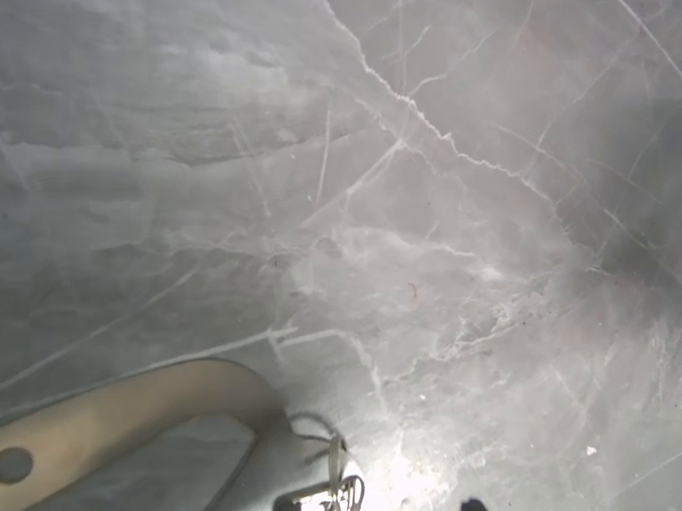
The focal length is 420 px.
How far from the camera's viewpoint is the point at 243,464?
0.123 metres

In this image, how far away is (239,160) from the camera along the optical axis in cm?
13.1

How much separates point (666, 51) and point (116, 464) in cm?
29.2

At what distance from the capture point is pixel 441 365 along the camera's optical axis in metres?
0.148

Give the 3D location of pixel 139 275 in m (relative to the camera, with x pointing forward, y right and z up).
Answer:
(0.119, -0.054, -0.005)

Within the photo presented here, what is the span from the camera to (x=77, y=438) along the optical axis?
0.111m

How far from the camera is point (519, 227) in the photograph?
6.53 inches

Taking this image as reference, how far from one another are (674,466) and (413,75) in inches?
8.57

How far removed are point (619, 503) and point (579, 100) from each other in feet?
0.575

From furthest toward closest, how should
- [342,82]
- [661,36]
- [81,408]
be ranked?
1. [661,36]
2. [342,82]
3. [81,408]

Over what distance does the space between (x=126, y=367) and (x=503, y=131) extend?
0.153 m

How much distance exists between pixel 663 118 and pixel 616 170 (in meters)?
0.048

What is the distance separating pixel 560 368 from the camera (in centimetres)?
16.7

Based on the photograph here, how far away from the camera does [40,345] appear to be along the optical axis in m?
0.111

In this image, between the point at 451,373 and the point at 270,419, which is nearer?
the point at 270,419

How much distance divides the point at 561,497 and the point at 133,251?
0.183 meters

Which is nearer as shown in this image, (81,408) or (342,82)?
(81,408)

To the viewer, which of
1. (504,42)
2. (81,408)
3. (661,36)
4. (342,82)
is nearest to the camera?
(81,408)

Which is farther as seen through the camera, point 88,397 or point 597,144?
point 597,144

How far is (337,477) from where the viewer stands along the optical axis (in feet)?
0.431

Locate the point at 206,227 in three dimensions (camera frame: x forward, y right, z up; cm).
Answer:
(12.6, -3.8, 0.7)

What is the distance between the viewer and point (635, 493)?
177 mm

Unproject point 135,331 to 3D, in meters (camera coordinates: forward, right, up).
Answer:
(0.118, -0.055, -0.020)
